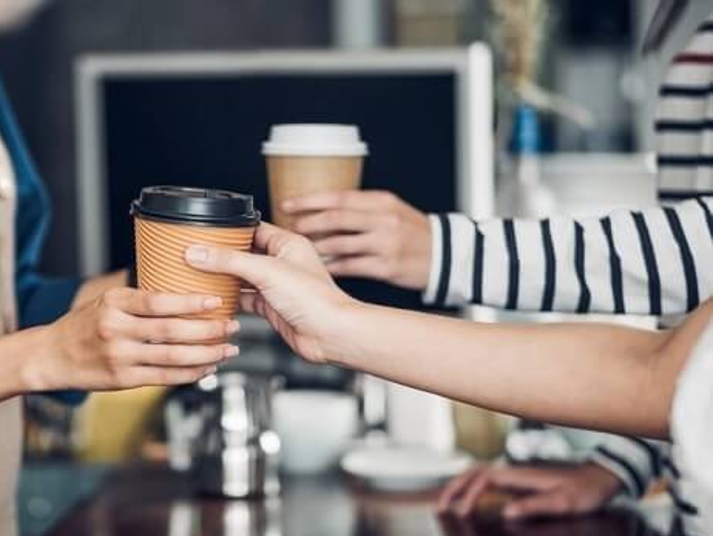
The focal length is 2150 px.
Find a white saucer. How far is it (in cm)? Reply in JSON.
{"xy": [403, 467], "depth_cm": 213.8}
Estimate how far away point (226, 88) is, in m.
2.33
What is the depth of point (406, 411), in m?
2.29
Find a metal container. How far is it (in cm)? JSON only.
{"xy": [227, 436], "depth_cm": 212.5}
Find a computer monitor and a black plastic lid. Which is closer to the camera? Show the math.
Computer monitor: at (261, 94), depth ~ 231.2 cm
Black plastic lid: at (196, 206), depth ~ 149.9 cm
Depths: 149.9 < 231.2
Answer: black plastic lid
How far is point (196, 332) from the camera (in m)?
1.52
